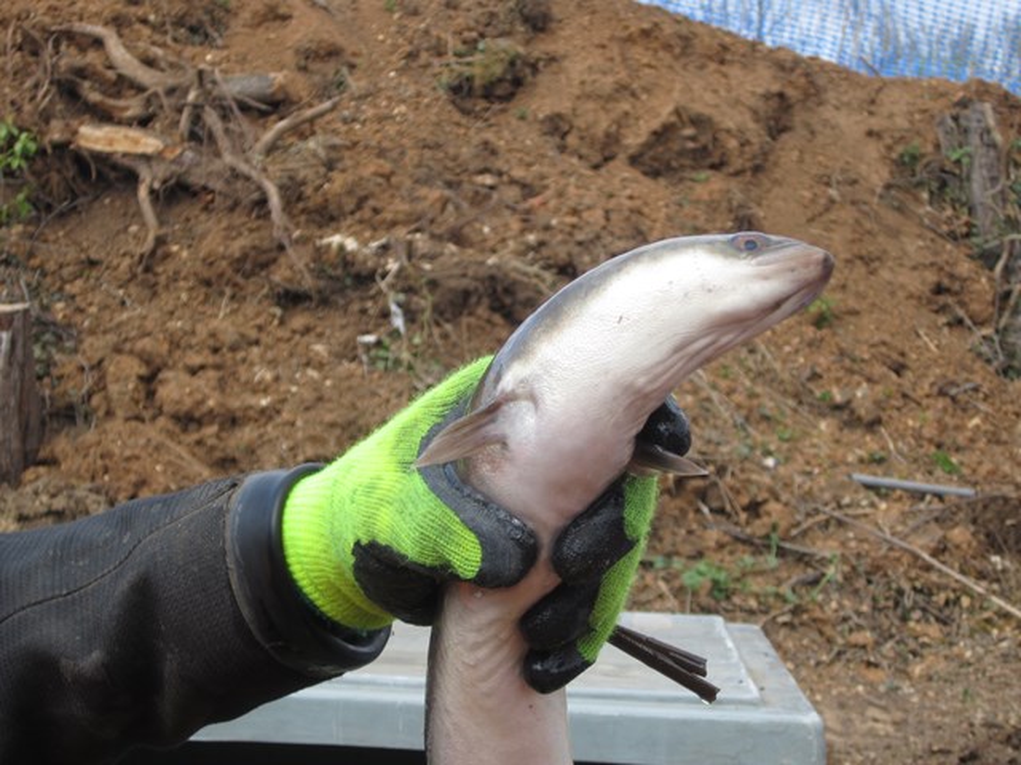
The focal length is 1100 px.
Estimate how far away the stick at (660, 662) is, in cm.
151.8
